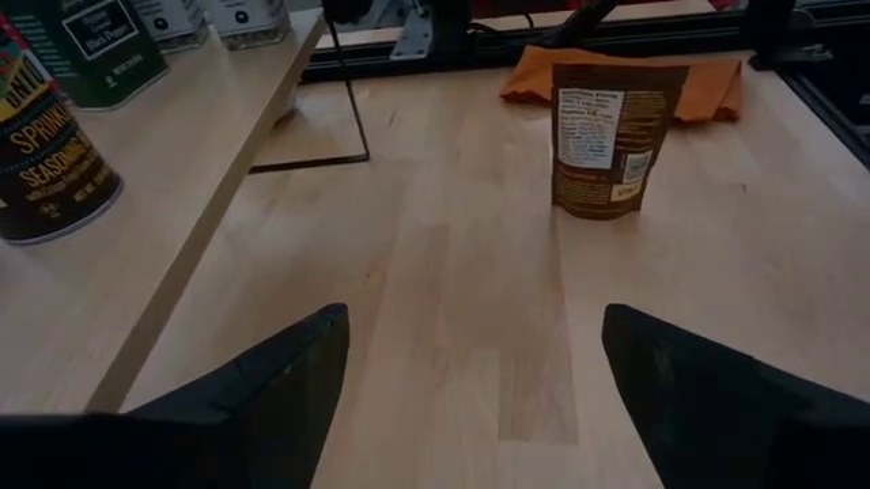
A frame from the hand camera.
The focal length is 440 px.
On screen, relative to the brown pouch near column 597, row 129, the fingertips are lower.
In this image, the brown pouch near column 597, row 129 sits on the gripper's right.
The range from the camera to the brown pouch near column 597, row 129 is 30.1 cm.
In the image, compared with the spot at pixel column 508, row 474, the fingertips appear higher.
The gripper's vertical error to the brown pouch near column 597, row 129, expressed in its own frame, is 2.9 cm up.
